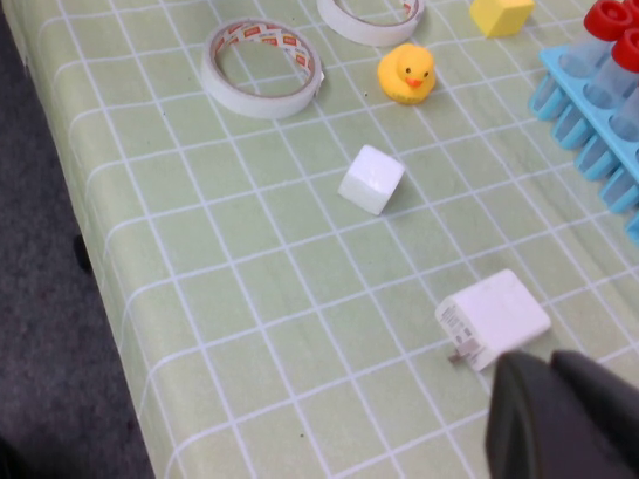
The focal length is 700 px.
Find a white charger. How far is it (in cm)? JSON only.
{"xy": [495, 319], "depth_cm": 45.0}
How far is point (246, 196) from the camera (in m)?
0.500
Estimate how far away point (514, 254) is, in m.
0.515
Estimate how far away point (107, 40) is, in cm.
56.2
